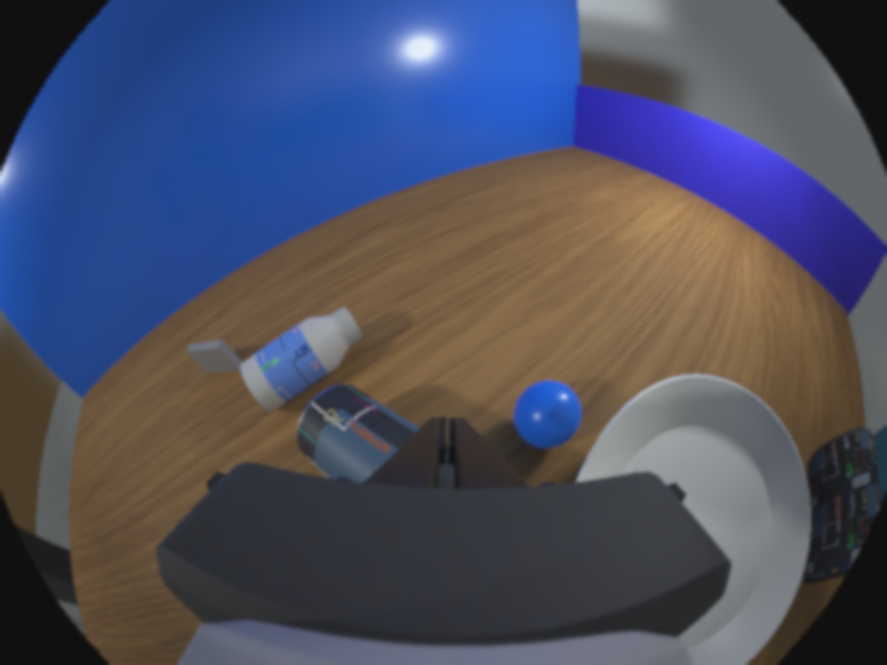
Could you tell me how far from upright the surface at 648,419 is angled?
about 48°
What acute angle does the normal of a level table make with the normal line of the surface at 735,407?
about 42°
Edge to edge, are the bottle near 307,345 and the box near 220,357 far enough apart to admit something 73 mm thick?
no
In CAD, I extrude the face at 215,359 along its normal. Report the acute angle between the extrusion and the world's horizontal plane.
about 0°
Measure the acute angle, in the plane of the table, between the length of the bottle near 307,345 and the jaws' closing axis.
about 41°
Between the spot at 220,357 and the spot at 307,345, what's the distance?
about 112 mm
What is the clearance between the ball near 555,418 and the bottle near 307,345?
about 122 mm
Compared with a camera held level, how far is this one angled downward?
about 49°
